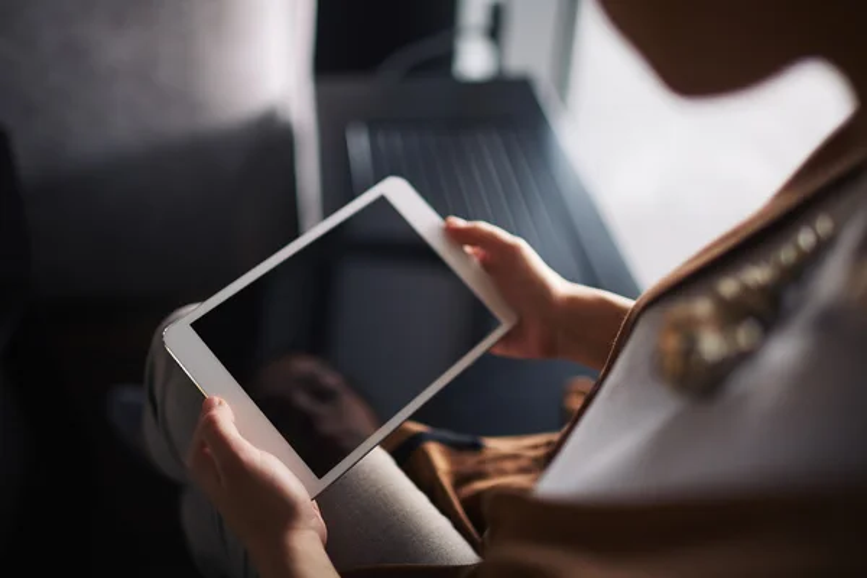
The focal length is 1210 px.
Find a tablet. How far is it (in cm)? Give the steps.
Pixel: (343, 333)
Edges: (227, 399), (470, 257)
Span in pixels = √((470 − 227)² + (399 − 257)²) = 281 px
Physical span ≈ 19.7 cm
Distance from the camera = focal length × physical span / span in pixels = 1210 × 19.7 / 281 = 84.8 cm
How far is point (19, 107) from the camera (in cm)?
101.2
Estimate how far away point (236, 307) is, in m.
0.80
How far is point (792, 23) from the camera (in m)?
0.56
